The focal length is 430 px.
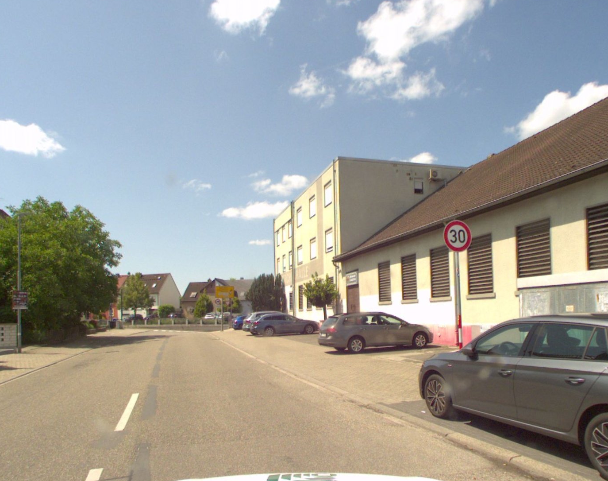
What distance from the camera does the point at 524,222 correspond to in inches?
544

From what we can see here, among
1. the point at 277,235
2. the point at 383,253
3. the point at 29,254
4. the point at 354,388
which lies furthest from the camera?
the point at 277,235

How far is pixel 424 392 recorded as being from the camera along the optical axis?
20.6 feet

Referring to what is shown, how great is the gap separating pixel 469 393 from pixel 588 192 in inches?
354

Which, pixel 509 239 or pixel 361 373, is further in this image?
pixel 509 239

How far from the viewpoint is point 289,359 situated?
1401 cm

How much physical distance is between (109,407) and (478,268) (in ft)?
43.6

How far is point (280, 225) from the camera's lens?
44.6 metres

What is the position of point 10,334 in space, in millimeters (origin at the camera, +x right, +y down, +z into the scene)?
(-13768, 4350, 19438)

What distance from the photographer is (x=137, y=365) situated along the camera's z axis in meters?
13.0

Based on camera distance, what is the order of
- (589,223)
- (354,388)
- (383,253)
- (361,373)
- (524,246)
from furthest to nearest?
(383,253) → (524,246) → (589,223) → (361,373) → (354,388)

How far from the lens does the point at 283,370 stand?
1143 centimetres

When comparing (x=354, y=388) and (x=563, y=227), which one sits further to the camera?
(x=563, y=227)

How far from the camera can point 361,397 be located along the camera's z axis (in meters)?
7.48

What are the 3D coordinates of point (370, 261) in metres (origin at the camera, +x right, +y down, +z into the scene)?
(3.68, 1.23, 24.18)

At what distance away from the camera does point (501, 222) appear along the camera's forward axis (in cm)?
1475

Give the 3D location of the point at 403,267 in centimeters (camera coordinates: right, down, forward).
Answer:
(476, 137, 2077)

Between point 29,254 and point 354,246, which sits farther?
point 354,246

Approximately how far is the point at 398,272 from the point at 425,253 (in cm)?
239

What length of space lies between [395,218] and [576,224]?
18.0 metres

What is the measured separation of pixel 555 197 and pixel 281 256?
108 feet

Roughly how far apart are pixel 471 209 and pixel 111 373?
12586 millimetres

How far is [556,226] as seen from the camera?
41.5 feet
